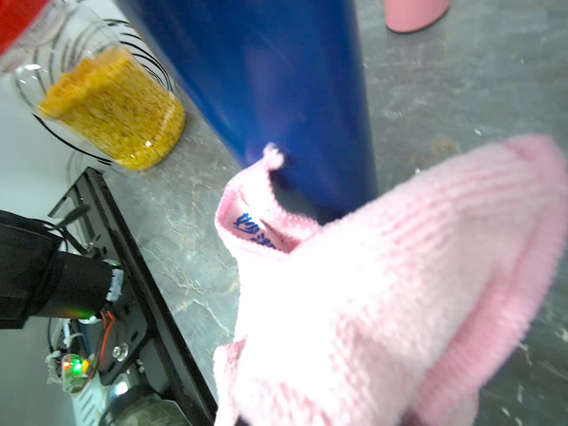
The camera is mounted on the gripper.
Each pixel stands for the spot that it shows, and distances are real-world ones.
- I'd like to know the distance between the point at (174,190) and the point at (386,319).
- Approx. 0.349 m.
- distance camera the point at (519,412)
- Approx. 0.121 m.
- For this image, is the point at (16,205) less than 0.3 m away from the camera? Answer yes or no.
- No.
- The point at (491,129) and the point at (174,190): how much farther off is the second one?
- Approx. 0.163 m.
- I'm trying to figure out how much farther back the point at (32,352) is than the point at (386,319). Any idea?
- Approx. 0.296 m.
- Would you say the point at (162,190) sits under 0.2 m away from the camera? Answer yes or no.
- No.
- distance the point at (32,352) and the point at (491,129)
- Approx. 0.581 m.
